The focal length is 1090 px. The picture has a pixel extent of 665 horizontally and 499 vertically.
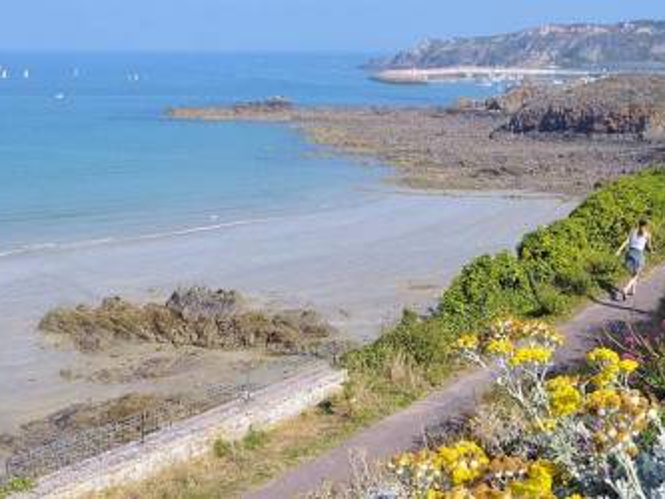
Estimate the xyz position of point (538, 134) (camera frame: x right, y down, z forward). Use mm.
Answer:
(12569, -7035, 67420)

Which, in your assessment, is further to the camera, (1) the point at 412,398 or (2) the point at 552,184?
(2) the point at 552,184

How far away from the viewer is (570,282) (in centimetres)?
1564

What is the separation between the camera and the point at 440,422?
1085cm

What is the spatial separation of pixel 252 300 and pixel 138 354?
459cm

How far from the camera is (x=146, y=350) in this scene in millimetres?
19468

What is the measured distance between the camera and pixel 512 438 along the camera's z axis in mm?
7285

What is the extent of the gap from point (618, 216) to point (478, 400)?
803 centimetres

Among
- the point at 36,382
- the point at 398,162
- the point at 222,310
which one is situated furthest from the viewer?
the point at 398,162

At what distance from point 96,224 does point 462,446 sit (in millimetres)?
30777

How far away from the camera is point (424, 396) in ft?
40.1

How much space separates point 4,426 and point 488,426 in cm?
915

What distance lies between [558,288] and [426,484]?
37.1ft

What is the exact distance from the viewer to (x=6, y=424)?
1558 centimetres

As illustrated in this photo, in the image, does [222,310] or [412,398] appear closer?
[412,398]

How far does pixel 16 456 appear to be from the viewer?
1351cm

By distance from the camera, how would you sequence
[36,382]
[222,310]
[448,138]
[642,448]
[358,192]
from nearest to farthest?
[642,448] → [36,382] → [222,310] → [358,192] → [448,138]

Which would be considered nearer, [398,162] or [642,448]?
[642,448]

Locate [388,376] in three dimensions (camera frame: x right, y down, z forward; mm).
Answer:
(664, 1516, 13080)

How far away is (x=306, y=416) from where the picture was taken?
12.4 meters

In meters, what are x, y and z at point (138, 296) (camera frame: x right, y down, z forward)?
(-4.28, 1.04, 23.92)

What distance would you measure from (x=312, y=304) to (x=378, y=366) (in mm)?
9770

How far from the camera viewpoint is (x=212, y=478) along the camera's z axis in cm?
1079
